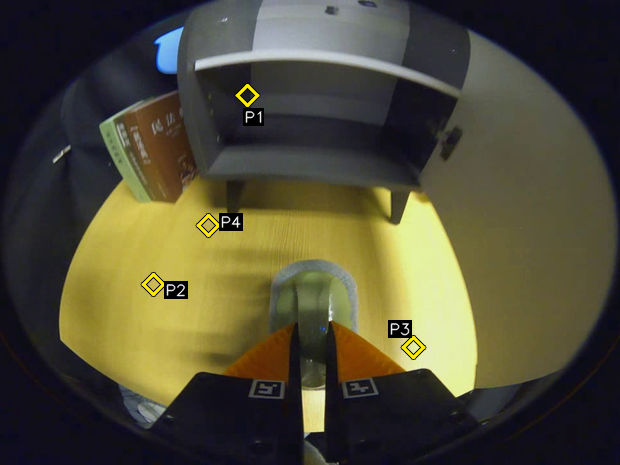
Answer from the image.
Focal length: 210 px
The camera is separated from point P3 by 22 centimetres.
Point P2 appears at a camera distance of 25 centimetres.
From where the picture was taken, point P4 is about 33 centimetres away.
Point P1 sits 33 centimetres from the camera.
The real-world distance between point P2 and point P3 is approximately 40 centimetres.
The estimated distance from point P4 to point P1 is 31 centimetres.
